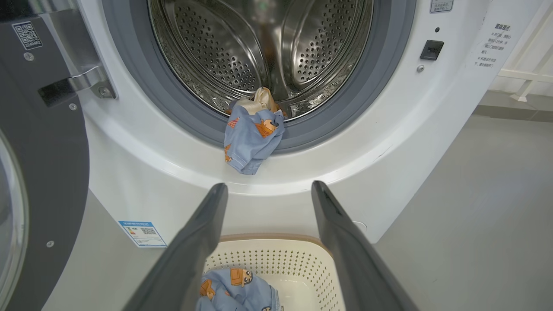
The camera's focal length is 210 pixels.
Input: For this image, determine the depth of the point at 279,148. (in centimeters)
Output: 31.8 centimeters from the camera.
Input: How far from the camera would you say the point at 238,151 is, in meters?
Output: Estimated at 0.267 meters.
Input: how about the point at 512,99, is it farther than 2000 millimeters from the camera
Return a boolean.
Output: False
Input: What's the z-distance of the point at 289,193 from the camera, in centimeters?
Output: 36.1 centimeters, roughly.
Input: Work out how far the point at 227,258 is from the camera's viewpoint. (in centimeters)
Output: The camera is 40.5 centimeters from the point at 227,258.
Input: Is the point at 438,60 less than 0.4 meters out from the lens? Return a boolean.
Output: True
